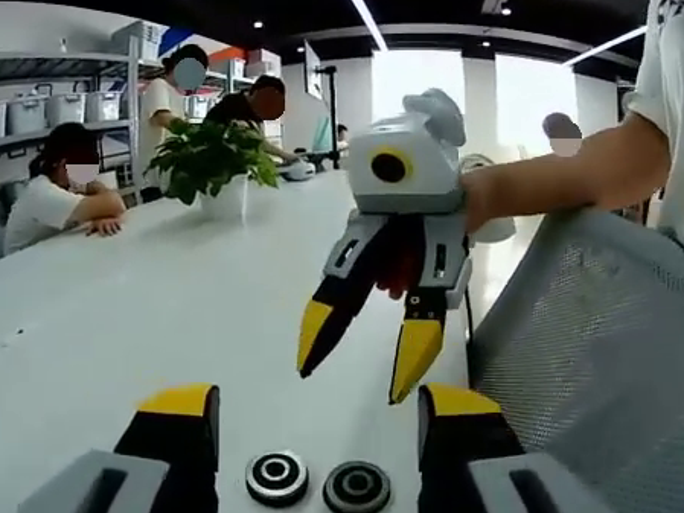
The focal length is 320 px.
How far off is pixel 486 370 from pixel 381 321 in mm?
146

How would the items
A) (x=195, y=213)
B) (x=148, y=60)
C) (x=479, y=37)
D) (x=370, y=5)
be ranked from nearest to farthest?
(x=195, y=213) → (x=148, y=60) → (x=370, y=5) → (x=479, y=37)

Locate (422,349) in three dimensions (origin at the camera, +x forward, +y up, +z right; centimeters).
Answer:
(16.3, -5.0, 4.3)

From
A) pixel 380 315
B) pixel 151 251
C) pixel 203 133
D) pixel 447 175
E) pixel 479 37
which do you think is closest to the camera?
pixel 447 175

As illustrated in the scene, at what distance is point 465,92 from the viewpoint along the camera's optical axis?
4.891m

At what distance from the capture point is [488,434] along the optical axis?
7.4 cm

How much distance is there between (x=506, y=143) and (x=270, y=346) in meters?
5.883

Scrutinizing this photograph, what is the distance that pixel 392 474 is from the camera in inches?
7.56

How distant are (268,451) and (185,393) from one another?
0.447 feet

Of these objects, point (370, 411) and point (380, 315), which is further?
point (380, 315)

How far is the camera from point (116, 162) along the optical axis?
230.7 cm

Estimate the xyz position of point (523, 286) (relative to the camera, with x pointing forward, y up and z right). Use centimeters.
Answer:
(29.1, -3.3, 18.5)

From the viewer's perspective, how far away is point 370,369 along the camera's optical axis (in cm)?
30.7

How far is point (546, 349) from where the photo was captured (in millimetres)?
223

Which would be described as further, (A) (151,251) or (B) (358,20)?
(B) (358,20)

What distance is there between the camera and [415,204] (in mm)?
214

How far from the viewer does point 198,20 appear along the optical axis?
119.54 inches

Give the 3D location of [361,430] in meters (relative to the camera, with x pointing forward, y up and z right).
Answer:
(0.234, -0.141, 0.017)

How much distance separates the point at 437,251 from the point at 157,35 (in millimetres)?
3266

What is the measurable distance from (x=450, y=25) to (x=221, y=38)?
11.279 ft

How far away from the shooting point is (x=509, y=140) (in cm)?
491.8

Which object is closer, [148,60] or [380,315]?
[380,315]

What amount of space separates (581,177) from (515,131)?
19.165 ft
